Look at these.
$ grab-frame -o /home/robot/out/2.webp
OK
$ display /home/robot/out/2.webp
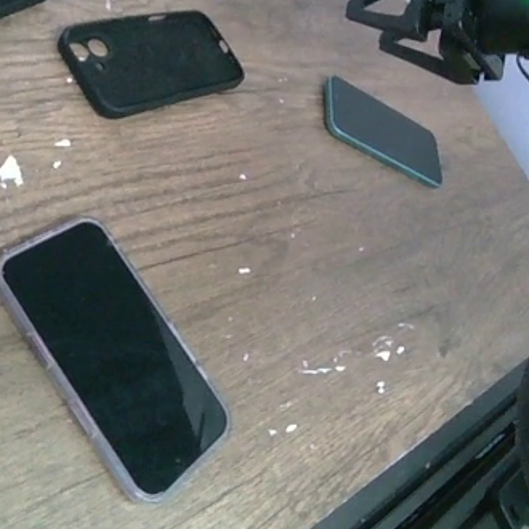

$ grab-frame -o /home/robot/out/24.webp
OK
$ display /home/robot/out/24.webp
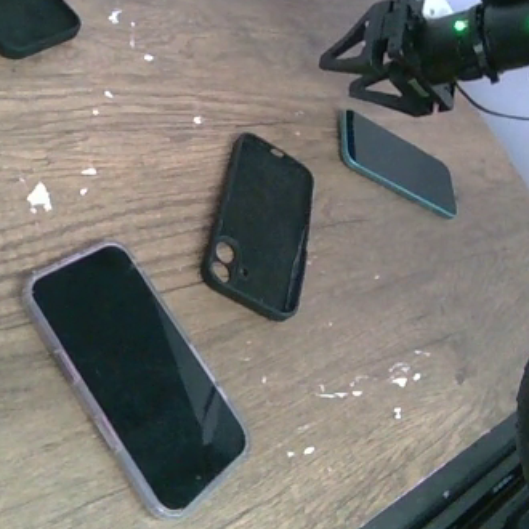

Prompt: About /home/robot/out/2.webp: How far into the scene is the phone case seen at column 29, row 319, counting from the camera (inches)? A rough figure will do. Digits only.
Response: 13

